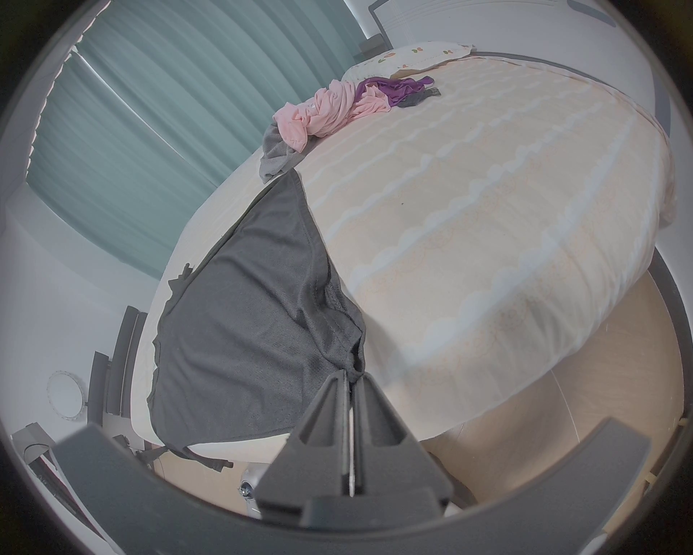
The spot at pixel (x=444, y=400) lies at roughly 9.5 centimetres from the camera.
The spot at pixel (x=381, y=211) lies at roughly 18.6 centimetres from the camera.
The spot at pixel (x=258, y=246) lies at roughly 27.2 centimetres from the camera.
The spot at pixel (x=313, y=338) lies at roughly 14.5 centimetres from the camera.
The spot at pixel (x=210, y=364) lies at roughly 19.6 centimetres from the camera.
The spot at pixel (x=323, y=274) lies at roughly 17.4 centimetres from the camera.
